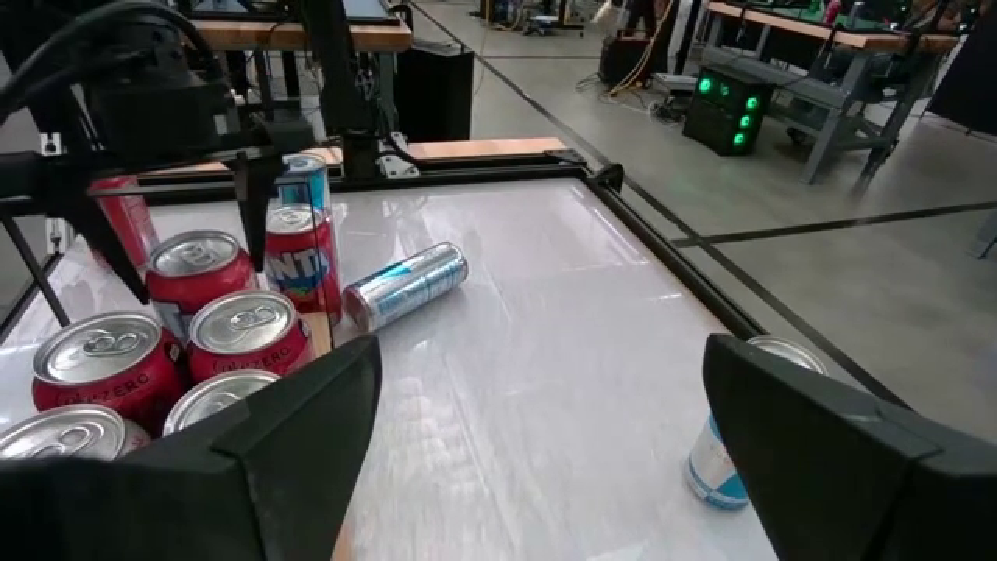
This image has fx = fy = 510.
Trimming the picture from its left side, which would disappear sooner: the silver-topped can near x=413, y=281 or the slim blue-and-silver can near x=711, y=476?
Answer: the silver-topped can
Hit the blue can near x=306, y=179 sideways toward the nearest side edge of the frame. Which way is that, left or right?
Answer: left
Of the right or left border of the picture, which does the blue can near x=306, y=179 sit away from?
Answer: right
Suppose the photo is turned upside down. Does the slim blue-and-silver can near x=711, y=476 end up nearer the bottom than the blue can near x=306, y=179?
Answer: no
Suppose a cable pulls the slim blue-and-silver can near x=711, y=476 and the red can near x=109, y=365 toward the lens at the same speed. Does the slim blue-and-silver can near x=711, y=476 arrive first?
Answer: no
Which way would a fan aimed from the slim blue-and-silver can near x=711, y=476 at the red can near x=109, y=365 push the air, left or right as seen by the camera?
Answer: left
